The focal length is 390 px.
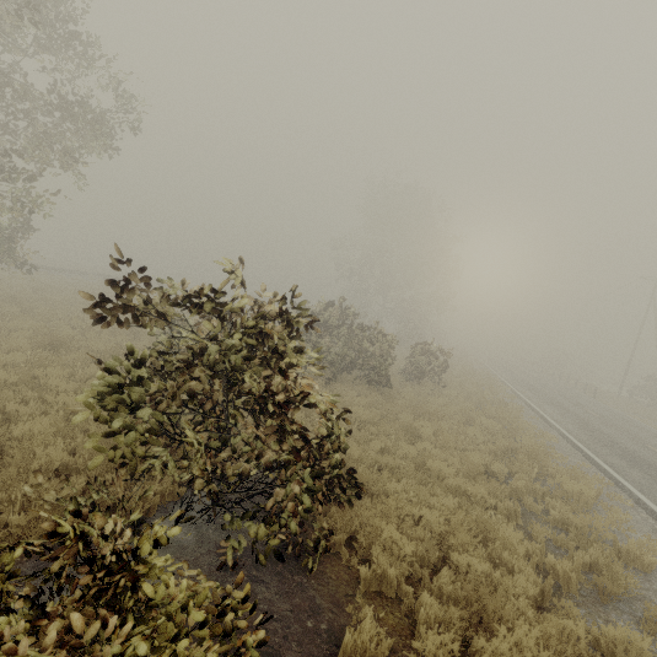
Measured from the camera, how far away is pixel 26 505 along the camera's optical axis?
532 cm

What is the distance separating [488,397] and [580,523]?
13378mm

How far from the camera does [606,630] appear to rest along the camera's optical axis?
4.85 metres

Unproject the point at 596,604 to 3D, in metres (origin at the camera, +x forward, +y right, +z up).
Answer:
(5.87, 3.92, -4.03)

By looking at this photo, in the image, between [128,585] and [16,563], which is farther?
[16,563]

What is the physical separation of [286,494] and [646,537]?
28.2ft

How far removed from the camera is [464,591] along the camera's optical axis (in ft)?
16.6

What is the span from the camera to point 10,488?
17.6 feet

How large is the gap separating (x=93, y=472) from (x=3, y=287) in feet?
66.1

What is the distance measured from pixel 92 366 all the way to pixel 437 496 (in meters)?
9.24

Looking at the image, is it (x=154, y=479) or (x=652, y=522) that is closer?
(x=154, y=479)

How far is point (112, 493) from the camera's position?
6.02 metres

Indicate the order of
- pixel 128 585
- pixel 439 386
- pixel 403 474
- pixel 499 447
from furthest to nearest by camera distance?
pixel 439 386 → pixel 499 447 → pixel 403 474 → pixel 128 585

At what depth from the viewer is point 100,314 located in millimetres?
4377

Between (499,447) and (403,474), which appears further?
(499,447)

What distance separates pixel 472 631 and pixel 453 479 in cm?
377

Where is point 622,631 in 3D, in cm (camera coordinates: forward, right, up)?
(470, 343, -353)

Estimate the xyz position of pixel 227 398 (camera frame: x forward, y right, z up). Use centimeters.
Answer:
(509, -130, -89)

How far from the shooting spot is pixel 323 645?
4416 millimetres

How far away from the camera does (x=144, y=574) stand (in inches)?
81.8

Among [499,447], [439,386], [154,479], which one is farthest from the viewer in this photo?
[439,386]

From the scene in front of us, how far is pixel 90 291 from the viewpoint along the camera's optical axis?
26.6 meters

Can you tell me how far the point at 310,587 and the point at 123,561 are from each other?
3897 mm
